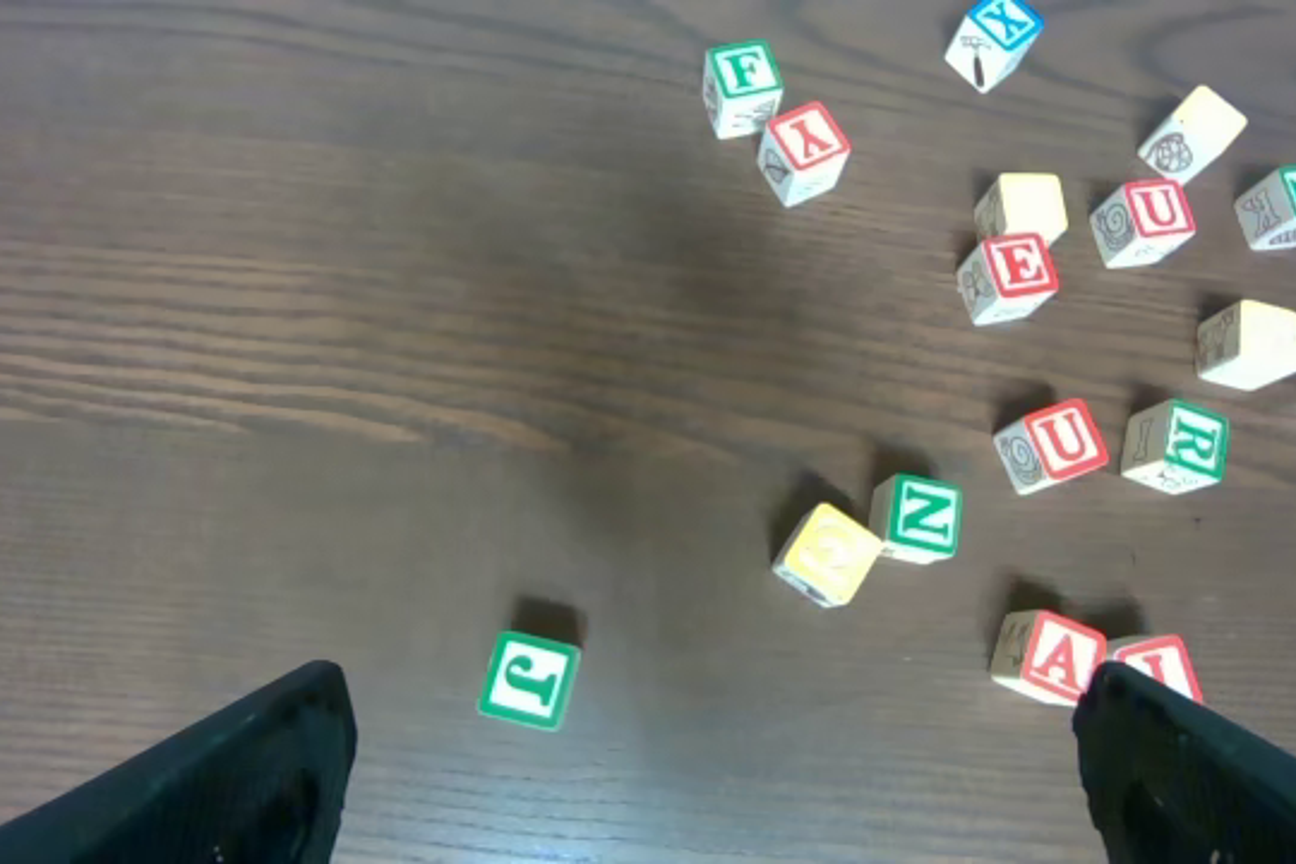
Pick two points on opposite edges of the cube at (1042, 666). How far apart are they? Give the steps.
Actual span ~ 3.5 cm
Opposite edges: (1030, 698), (1063, 615)
Span in the image = sqrt((1063 - 1030)**2 + (698 - 615)**2) = 89 px
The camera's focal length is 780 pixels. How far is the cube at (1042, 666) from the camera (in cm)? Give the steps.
Depth = focal length * actual span / span in the image = 780 * 3.5 / 89 = 30.7 cm
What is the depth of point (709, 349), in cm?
35.8
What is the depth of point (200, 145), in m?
0.363
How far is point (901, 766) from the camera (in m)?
0.317
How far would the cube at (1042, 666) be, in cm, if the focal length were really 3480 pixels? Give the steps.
Depth = focal length * actual span / span in the image = 3480 * 3.5 / 89 = 136.9 cm
